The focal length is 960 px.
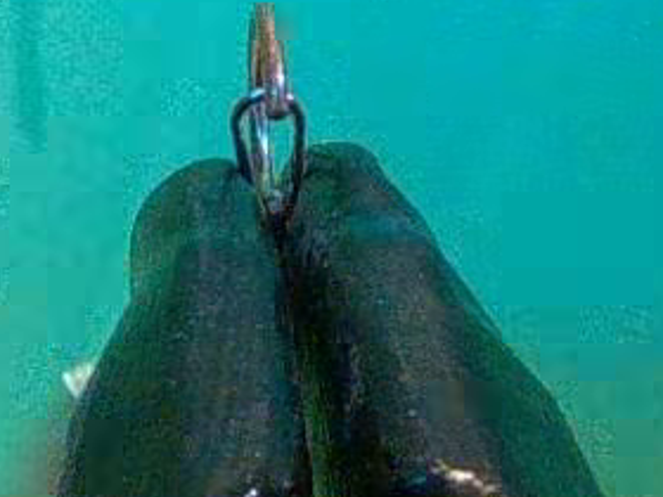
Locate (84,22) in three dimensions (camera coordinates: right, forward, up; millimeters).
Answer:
(-42, 158, 38)

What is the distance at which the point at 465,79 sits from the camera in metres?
0.149

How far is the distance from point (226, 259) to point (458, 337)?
19mm

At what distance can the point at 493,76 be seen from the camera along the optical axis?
0.485ft

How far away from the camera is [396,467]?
0.064 metres

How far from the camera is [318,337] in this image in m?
0.076

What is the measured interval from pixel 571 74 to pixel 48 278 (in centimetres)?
9.6

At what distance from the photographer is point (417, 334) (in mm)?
70

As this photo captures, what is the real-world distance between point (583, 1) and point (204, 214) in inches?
3.22

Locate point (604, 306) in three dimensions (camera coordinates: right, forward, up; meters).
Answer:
(0.040, 0.155, -0.008)

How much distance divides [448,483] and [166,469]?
0.017m

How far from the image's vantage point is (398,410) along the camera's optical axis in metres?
0.066

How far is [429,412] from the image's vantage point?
6.6 cm

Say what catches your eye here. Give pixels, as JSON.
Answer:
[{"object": "small metal key ring", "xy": [266, 121]}]

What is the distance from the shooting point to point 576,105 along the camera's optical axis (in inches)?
5.79
